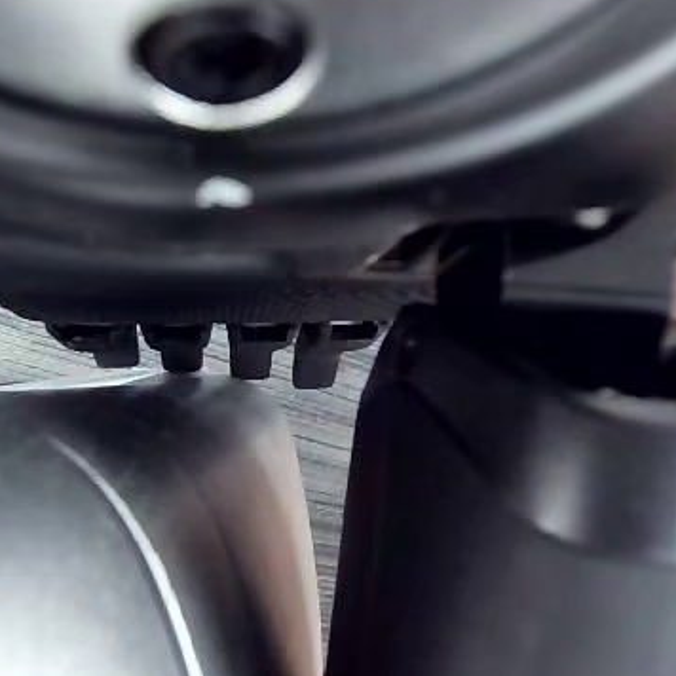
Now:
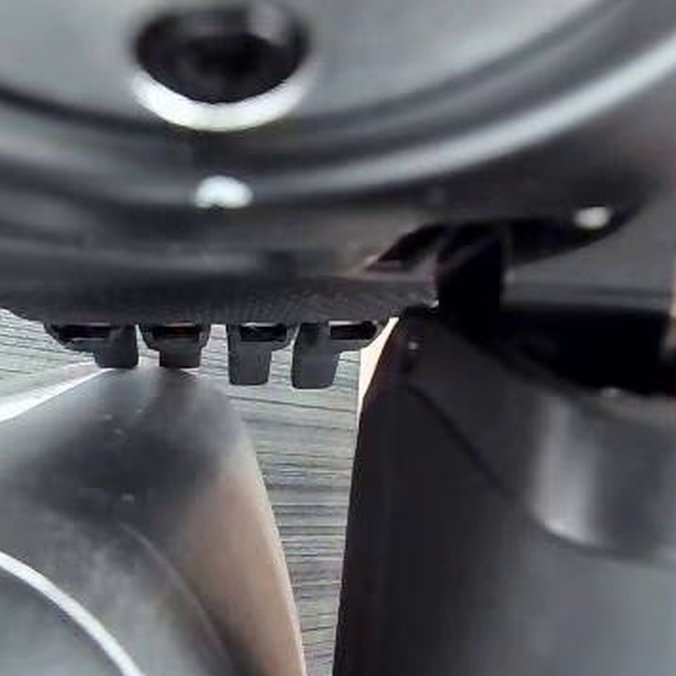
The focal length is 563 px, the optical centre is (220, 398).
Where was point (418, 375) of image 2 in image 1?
on the gripper
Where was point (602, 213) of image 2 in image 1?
on the gripper
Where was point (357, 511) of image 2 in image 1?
on the gripper
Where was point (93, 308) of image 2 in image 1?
on the gripper
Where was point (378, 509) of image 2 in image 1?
on the gripper
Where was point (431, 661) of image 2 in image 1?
on the gripper
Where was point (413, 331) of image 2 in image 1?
on the gripper
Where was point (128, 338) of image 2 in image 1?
on the gripper
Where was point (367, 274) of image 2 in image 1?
on the gripper
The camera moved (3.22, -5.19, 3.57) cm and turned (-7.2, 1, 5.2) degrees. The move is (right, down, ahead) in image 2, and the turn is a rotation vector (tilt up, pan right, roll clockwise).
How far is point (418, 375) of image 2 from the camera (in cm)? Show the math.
Match in image 1: it moves with the camera, so can't triangulate
Depth ≈ 5.8 cm
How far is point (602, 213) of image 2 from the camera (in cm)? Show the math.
Match in image 1: it moves with the camera, so can't triangulate
Depth ≈ 5.0 cm
